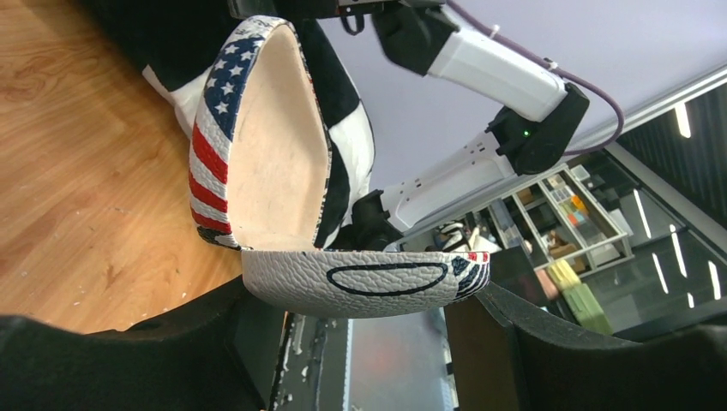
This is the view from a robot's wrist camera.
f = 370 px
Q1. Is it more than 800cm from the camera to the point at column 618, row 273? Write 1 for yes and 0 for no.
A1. 0

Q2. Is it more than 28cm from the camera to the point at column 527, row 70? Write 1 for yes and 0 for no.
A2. 1

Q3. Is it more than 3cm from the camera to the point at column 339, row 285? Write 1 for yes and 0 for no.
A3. 1

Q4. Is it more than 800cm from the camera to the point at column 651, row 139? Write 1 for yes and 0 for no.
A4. 0

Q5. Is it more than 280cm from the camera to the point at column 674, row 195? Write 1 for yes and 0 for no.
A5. 1

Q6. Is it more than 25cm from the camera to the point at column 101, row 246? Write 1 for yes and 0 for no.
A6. 1

